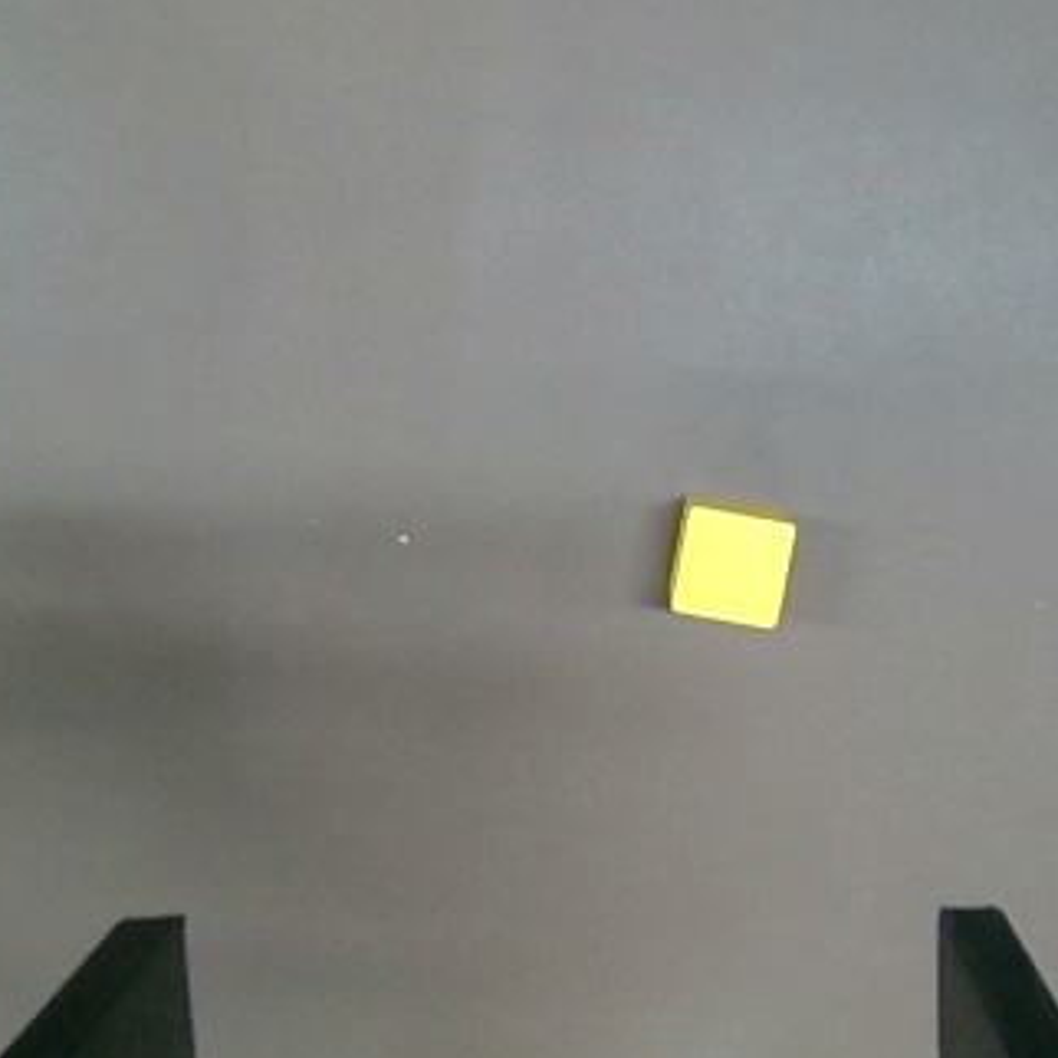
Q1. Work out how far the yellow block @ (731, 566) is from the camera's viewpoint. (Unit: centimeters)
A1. Approximately 57.5cm.

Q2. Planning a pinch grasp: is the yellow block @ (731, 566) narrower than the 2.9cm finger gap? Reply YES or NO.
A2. NO

